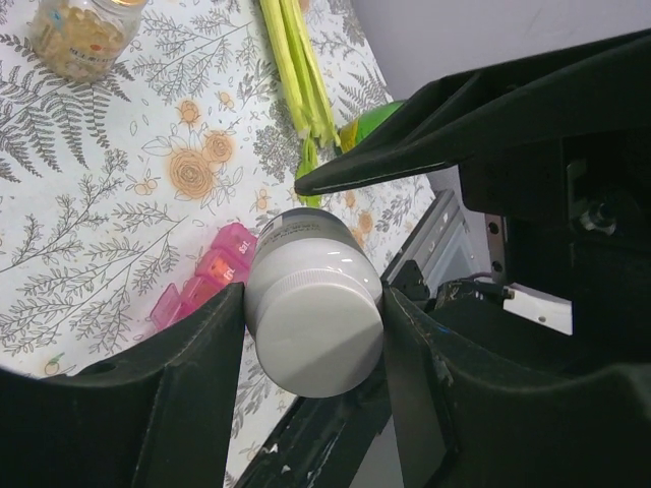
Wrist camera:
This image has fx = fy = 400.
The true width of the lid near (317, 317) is 38mm.
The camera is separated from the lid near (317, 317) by 117mm.
